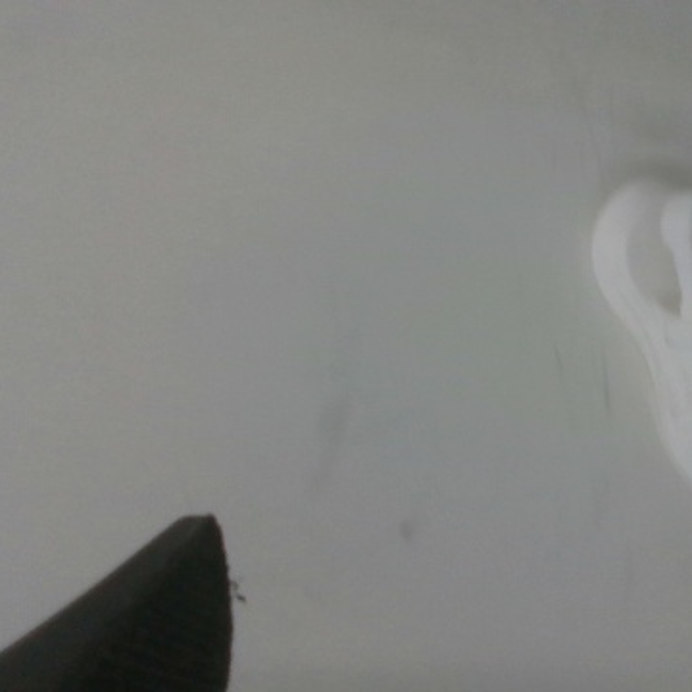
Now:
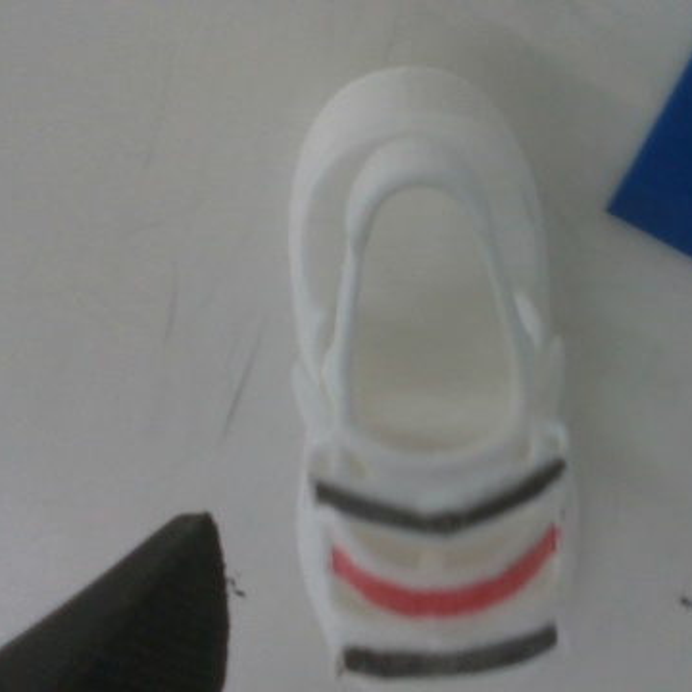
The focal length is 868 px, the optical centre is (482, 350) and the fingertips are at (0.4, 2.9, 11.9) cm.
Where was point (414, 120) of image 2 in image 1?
[664, 195]
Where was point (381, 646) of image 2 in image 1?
out of view
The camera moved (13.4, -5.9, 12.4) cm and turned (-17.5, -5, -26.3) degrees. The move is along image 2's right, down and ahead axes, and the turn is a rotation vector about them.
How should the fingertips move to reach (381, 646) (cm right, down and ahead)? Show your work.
In image 1: out of view, so can't triangulate
Depth ≈ 16.7 cm
Right of the camera = (x - centre x) · depth / focal length = (381 - 482) · 16.7 / 868 = -1.9 cm
Down from the camera = (y - centre y) · depth / focal length = (646 - 350) · 16.7 / 868 = 5.7 cm
From the fingertips = (right, down, depth) - fingertips = (-1.9, 5.7, 16.7) - (0.4, 2.9, 11.9) = (-2.3, 2.8, 4.8) cm
Would closing now pinch that exact spot? no
